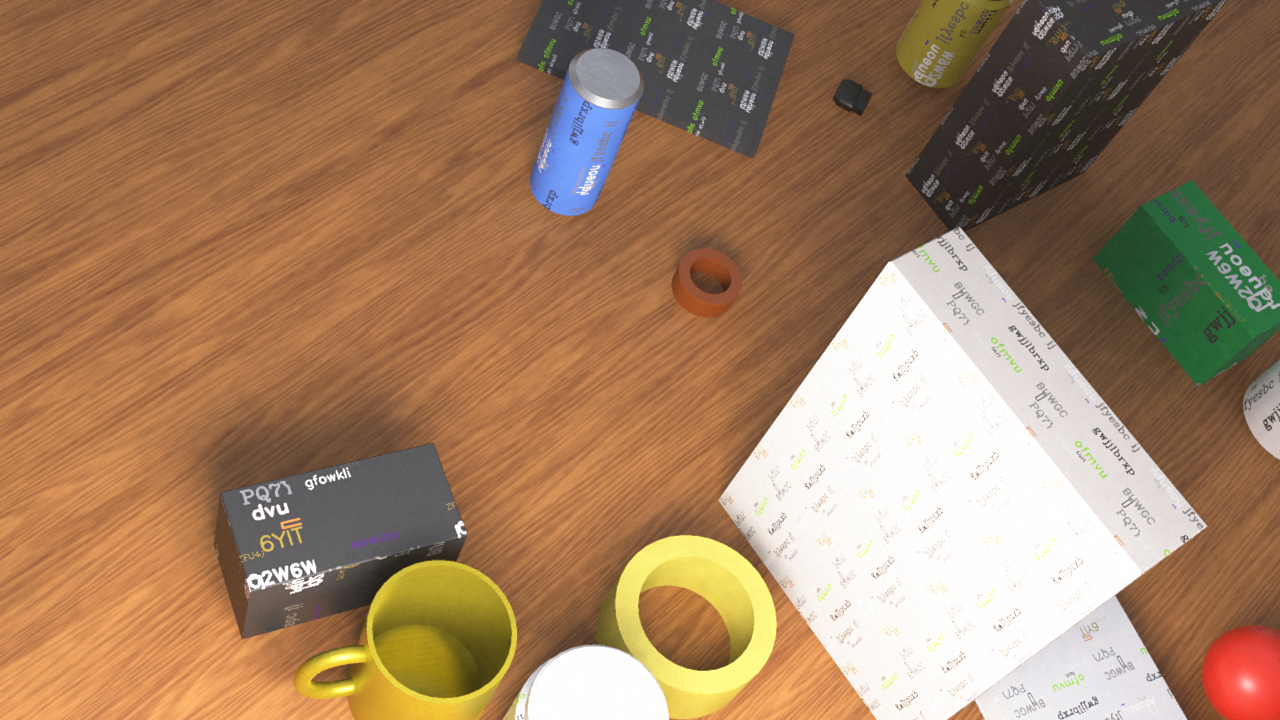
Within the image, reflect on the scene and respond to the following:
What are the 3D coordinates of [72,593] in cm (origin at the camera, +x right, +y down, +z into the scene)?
(-33.5, 13.8, 94.9)

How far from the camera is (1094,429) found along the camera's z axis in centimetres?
83.6

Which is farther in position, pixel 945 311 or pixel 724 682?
pixel 724 682

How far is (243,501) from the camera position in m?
0.925

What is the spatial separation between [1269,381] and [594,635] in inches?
22.85

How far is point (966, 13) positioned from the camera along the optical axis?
4.208 feet

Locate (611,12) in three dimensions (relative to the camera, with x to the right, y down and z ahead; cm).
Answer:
(-2.3, -28.0, 129.4)

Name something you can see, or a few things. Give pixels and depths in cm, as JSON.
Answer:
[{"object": "book", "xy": [678, 57], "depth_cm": 128.8}, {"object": "can", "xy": [586, 130], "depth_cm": 110.2}]

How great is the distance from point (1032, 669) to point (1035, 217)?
1.352ft

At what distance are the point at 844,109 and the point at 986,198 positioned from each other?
0.490 ft

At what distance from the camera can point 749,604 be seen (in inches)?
40.04

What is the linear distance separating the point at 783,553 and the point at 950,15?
49.1 cm

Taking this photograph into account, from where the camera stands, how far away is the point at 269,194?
1129 millimetres

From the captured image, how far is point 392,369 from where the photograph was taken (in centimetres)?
108.4

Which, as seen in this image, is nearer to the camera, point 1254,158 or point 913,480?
point 913,480

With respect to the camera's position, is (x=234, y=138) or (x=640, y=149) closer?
(x=234, y=138)

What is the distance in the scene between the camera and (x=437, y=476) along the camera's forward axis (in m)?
0.967

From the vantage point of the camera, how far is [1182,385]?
1.269 metres
